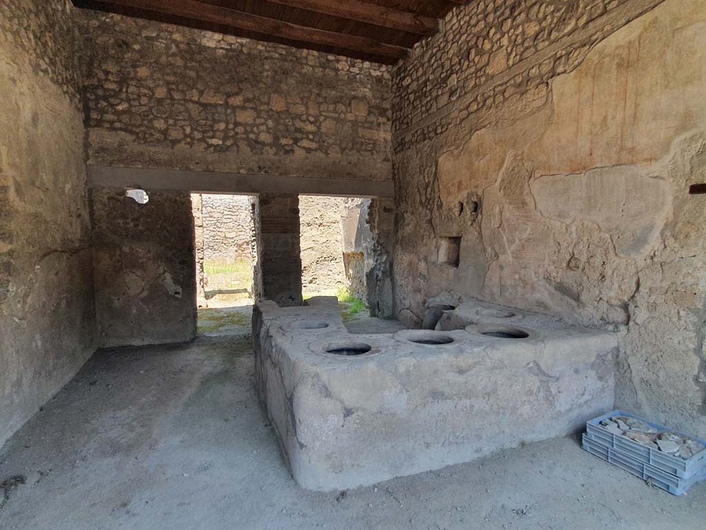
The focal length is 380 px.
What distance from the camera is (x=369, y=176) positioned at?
5.88 meters

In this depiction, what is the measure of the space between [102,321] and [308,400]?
3.92m

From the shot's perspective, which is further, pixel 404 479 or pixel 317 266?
pixel 317 266

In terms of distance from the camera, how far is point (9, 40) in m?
2.82

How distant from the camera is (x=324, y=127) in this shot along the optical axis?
18.4ft

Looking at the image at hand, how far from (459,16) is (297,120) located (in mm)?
2399

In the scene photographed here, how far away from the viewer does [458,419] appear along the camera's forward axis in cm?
227

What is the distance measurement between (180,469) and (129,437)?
67cm

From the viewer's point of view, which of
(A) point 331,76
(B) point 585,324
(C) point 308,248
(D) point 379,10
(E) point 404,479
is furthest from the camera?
(C) point 308,248

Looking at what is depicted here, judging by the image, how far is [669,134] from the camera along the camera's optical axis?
239 centimetres

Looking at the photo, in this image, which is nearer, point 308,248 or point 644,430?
point 644,430

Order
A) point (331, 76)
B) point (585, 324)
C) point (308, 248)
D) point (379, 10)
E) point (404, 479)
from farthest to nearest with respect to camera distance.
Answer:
point (308, 248)
point (331, 76)
point (379, 10)
point (585, 324)
point (404, 479)

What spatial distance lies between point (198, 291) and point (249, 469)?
8.98 m

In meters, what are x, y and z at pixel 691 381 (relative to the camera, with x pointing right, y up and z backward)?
(2.03, -0.70, -2.31)

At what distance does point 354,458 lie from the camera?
2.07 metres

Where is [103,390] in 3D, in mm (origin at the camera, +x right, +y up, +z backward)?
(-2246, -1125, -3457)

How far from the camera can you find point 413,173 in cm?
542

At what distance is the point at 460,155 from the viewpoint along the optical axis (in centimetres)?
438

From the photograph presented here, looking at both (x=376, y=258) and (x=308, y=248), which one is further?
(x=308, y=248)

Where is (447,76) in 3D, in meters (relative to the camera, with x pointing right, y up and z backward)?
(1.13, 2.23, -4.57)

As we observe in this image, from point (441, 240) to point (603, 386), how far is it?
2583 mm

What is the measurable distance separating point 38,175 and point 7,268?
1.03 m

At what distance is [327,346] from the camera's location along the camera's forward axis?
2545mm
